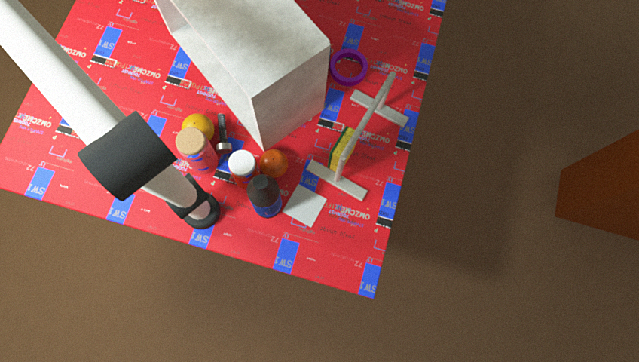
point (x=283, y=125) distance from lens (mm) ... 1060
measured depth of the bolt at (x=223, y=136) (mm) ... 1097
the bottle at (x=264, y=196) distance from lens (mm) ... 914
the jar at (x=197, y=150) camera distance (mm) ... 953
